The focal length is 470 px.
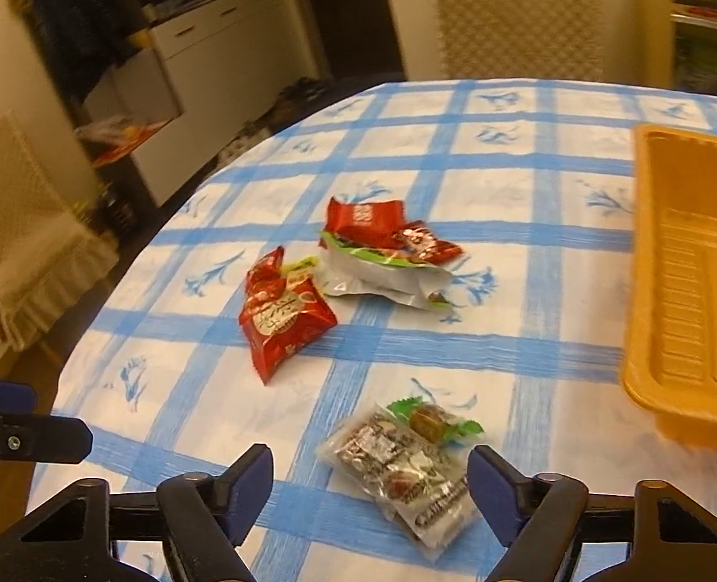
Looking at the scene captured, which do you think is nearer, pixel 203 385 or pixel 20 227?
pixel 203 385

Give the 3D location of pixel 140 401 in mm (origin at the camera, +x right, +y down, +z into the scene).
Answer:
(-162, 79, 322)

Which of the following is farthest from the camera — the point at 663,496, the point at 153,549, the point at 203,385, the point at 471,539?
the point at 203,385

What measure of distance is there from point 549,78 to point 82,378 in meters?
1.213

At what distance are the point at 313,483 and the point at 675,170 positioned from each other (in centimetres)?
35.6

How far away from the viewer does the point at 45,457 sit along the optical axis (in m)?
0.151

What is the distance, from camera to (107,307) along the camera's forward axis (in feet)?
1.416

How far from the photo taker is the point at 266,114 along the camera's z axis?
2.806 meters

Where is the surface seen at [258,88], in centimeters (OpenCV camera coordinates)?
(-60.9, -124.9, 270.8)

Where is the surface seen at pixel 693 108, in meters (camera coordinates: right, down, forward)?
(0.425, -0.249, 0.475)

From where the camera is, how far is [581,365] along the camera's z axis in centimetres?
25.6

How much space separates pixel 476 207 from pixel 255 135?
243.4 cm

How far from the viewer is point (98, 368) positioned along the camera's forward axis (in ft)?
1.198

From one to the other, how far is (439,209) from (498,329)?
0.147 m

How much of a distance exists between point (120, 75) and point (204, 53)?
1.497 feet

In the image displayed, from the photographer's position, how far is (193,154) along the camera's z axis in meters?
2.326

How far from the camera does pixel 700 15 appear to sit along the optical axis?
0.702 metres

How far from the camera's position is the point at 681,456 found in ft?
0.643

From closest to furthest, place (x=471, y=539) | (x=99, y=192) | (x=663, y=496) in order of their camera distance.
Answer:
(x=663, y=496) → (x=471, y=539) → (x=99, y=192)

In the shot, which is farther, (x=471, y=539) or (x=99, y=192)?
(x=99, y=192)

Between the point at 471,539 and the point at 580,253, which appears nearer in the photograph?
the point at 471,539

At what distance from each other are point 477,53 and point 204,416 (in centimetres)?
116.7

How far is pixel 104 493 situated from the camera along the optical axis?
0.076m
